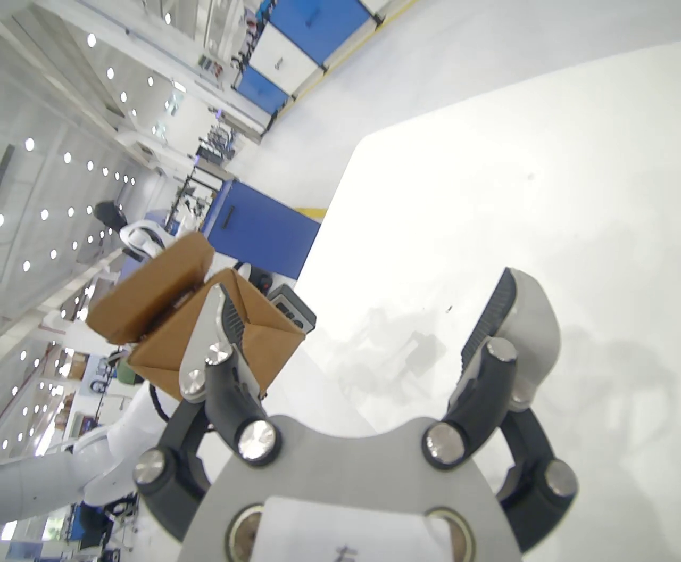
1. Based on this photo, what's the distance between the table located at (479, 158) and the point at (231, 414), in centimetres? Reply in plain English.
The 3D distance between the table located at (479, 158) and the point at (231, 414) comes to 47.5 cm.
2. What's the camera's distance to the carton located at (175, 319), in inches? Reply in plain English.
The carton located at (175, 319) sits 6.2 in from the camera.
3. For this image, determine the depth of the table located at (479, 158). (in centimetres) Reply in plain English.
The camera sees the table located at (479, 158) at a depth of 41.6 cm.
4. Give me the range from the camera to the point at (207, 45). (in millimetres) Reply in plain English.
Relative to the camera, the point at (207, 45) sits at a depth of 4560 mm.
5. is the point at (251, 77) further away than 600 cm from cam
no
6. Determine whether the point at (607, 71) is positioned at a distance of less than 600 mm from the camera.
yes
